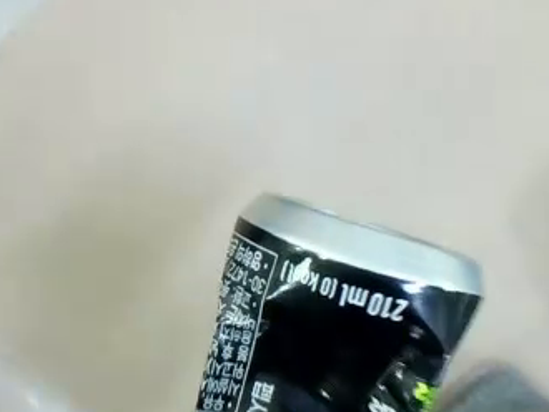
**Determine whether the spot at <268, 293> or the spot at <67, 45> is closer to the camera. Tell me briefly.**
Should be the spot at <268, 293>.

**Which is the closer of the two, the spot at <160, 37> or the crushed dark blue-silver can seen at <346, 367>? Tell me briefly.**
Closer: the crushed dark blue-silver can seen at <346, 367>

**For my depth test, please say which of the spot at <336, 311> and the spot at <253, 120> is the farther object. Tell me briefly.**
The spot at <253, 120> is further away.

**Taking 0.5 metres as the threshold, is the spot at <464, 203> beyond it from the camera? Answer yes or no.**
No

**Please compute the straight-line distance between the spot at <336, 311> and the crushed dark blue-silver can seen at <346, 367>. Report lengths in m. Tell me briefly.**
They're about 0.010 metres apart.

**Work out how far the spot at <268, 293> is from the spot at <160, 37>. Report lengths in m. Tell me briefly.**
Looks like 0.164 metres.

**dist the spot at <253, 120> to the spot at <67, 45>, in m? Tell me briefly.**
Looks like 0.083 metres.

